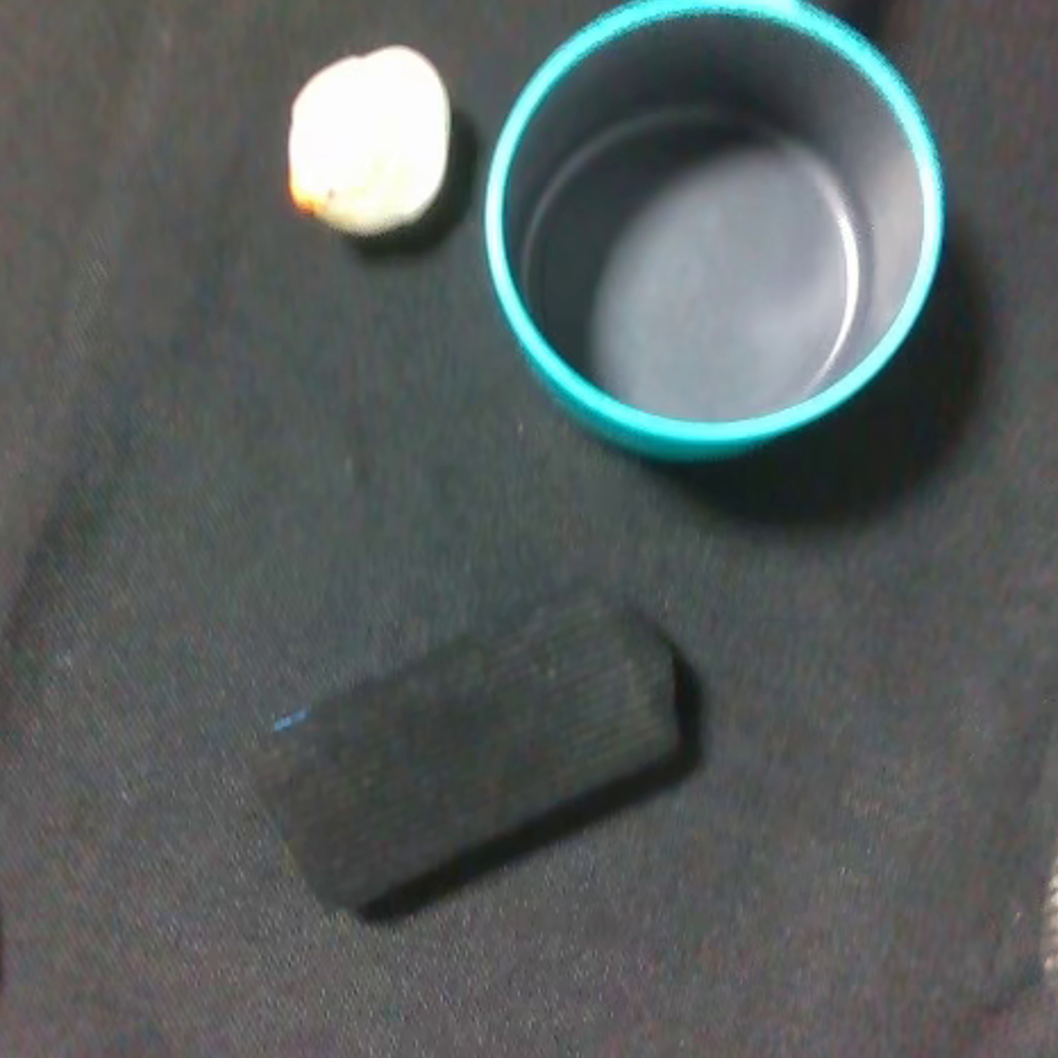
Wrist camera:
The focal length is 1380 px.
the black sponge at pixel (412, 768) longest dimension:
12cm.
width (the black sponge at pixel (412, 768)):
5cm.
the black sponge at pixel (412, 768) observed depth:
38cm.
